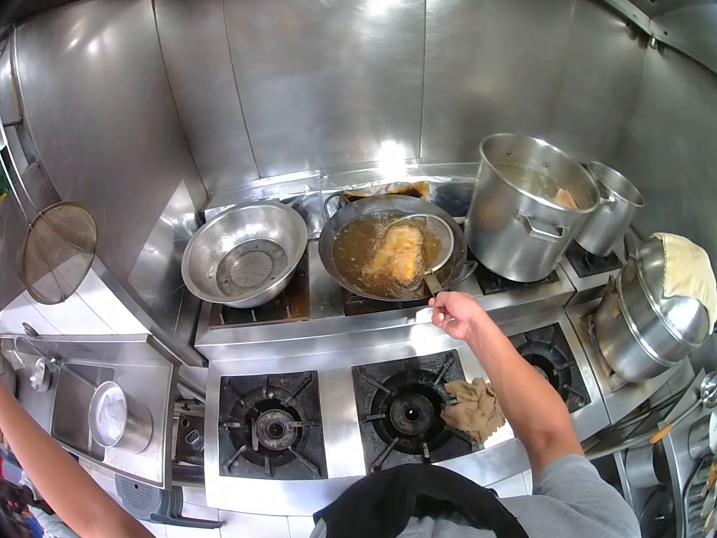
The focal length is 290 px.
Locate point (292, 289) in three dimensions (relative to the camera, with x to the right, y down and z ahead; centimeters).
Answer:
(-19.6, 6.0, 83.7)

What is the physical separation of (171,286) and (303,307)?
1.261 ft

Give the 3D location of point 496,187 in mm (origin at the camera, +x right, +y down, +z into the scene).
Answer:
(345, -207, 641)

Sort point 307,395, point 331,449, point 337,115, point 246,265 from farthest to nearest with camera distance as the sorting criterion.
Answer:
point 337,115 > point 246,265 > point 307,395 > point 331,449

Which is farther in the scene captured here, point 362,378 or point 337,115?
point 337,115

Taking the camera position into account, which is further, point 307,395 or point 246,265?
point 246,265

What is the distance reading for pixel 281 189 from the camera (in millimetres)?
907

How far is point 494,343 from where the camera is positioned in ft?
1.380

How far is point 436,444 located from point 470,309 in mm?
399

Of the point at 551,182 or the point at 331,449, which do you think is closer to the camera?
the point at 331,449

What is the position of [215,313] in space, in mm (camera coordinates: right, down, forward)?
(-412, 126, 742)

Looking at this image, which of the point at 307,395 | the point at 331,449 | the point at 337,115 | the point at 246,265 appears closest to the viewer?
the point at 331,449

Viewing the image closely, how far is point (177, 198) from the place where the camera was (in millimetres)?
723

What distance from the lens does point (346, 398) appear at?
27.86 inches

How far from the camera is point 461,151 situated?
3.175 feet

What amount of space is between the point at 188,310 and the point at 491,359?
78.8 centimetres

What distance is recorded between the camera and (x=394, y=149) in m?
0.914

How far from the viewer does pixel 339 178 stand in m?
0.933

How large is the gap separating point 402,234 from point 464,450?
2.056 ft

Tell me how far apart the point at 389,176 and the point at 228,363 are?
82.0 centimetres

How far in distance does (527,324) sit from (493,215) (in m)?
0.404

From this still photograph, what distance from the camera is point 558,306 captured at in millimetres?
838

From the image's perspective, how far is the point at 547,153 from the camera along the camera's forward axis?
66.8 cm
